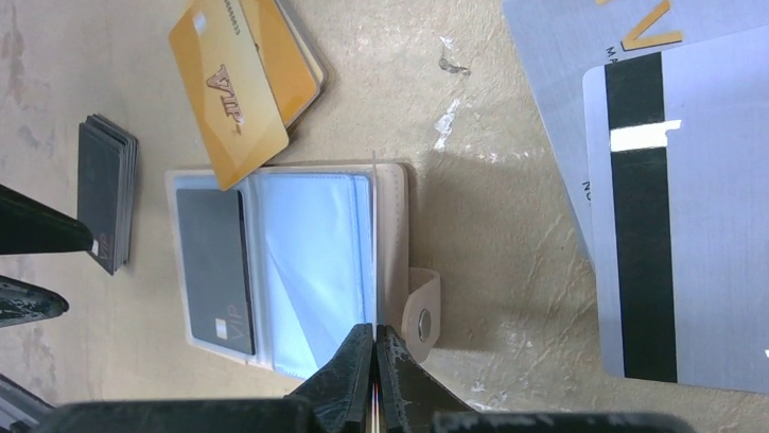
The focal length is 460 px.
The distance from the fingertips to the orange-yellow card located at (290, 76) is 11 cm.
